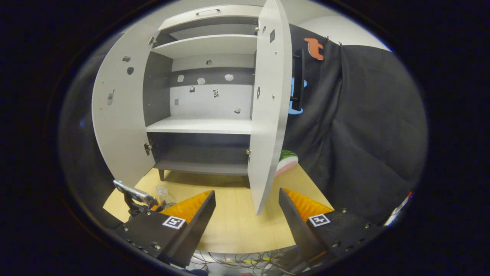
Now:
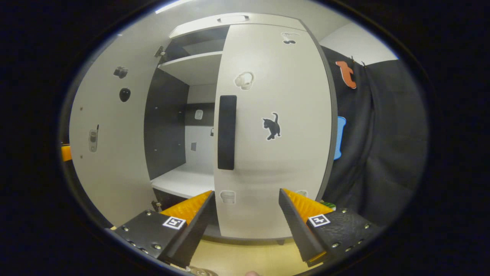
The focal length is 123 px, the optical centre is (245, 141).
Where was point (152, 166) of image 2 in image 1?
[147, 117]
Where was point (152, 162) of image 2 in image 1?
[147, 115]
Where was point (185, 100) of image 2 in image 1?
[170, 69]
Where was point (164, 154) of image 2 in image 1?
[155, 108]
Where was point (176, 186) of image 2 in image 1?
[163, 126]
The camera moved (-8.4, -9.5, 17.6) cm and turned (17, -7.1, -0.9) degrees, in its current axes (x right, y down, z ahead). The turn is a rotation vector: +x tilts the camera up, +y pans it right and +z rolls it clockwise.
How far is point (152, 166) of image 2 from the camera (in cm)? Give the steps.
In image 1: (147, 117)
Lens distortion: too large to triangulate
Depth by eye ≈ 32.1 cm
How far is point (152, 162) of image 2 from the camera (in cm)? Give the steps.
In image 1: (147, 115)
Lens distortion: too large to triangulate
Depth by eye ≈ 32.2 cm
